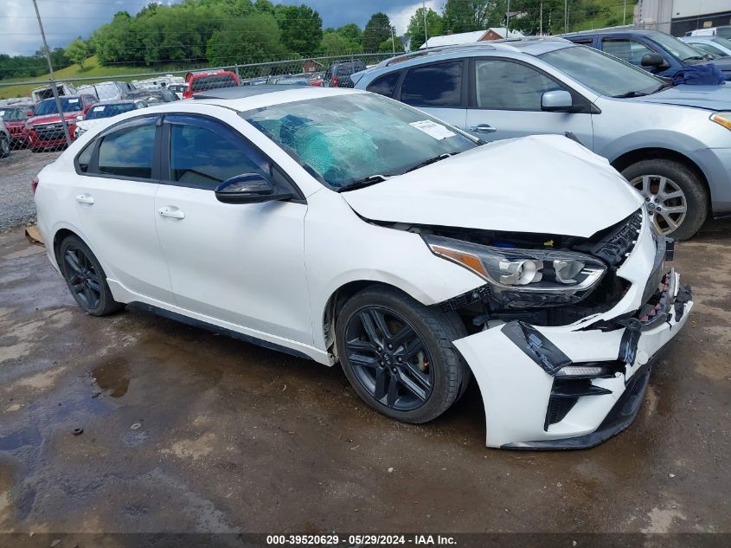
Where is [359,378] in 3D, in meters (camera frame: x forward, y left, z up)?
(3.14, 0.03, -0.55)

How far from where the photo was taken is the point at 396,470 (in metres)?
2.74

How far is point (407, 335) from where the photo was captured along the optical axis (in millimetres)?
2857

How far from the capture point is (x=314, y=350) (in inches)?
128

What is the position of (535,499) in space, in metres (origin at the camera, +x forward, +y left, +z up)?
(2.47, -0.70, -0.93)

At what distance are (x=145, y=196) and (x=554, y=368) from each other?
278cm

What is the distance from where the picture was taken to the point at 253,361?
3979 mm

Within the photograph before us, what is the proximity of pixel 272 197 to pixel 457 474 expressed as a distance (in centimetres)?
163

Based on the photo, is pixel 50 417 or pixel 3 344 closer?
pixel 50 417

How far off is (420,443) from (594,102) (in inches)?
148

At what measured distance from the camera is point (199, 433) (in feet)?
10.6

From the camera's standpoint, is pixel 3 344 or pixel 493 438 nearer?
pixel 493 438

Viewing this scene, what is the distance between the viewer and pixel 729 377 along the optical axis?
317cm

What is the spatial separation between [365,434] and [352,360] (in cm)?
38

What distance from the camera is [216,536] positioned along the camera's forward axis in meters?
2.48

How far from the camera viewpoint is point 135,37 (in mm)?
71062

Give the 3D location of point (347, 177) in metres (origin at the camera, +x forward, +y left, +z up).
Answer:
(3.20, 0.10, 0.52)

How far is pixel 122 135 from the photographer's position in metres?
4.27

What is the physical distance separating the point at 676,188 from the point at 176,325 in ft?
14.1

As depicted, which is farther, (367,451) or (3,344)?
(3,344)

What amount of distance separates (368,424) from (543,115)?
143 inches

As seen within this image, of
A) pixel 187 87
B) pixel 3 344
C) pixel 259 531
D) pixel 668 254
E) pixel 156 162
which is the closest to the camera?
pixel 259 531

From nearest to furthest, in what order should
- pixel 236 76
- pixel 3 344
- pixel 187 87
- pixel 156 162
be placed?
pixel 156 162
pixel 3 344
pixel 236 76
pixel 187 87
